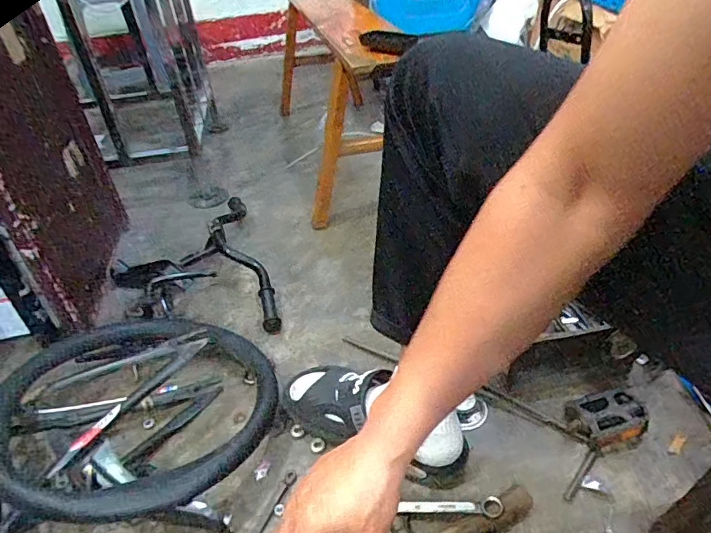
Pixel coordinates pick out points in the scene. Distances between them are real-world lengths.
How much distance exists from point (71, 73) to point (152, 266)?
1.908 ft

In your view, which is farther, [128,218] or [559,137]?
[128,218]

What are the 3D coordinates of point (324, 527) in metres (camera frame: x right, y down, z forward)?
(-0.024, 0.203, 0.380)

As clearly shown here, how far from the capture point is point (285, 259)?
105.7 cm

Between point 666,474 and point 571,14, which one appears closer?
point 666,474

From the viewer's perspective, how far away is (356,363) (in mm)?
833

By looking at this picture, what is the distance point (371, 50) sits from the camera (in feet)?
2.805

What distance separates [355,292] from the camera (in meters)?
0.971

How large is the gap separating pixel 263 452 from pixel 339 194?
27.02 inches

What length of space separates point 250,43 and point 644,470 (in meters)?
2.047

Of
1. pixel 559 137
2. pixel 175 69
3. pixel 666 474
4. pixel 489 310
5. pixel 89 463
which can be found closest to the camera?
pixel 559 137

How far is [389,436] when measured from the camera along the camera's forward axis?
0.375 m

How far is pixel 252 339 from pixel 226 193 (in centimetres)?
56.9

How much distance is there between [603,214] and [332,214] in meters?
0.898

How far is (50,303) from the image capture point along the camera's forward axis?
31.58 inches

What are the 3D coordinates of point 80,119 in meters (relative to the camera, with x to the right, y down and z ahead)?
(-0.612, -0.328, 1.077)

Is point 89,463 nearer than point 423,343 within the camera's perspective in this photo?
No

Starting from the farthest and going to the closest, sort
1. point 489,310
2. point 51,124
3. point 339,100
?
point 339,100 > point 51,124 > point 489,310

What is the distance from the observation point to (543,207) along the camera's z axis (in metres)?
0.312

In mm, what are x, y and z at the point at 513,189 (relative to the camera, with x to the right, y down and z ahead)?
(106, -51, 329)

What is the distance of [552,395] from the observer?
0.750 metres

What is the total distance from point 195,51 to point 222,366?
149.4 centimetres

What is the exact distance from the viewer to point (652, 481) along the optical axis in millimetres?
644
